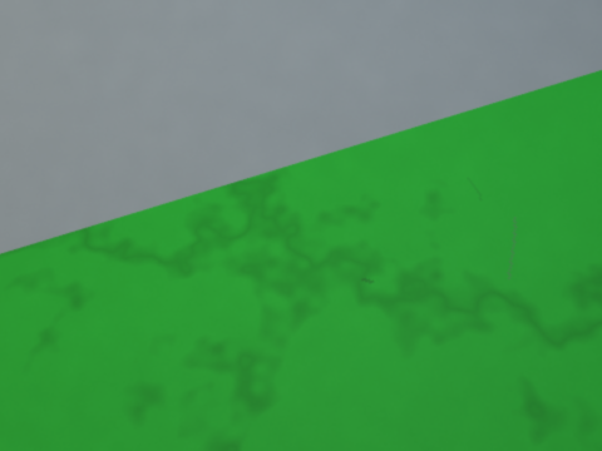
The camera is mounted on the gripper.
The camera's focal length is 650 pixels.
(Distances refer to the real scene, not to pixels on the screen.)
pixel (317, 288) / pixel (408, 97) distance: 8.6 cm
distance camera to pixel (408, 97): 22.5 cm
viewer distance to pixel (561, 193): 19.0 cm
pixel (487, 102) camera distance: 22.0 cm
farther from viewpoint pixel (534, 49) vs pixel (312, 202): Pixel (534, 49)
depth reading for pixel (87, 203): 20.7 cm
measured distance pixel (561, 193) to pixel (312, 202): 7.4 cm
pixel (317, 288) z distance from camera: 17.7 cm
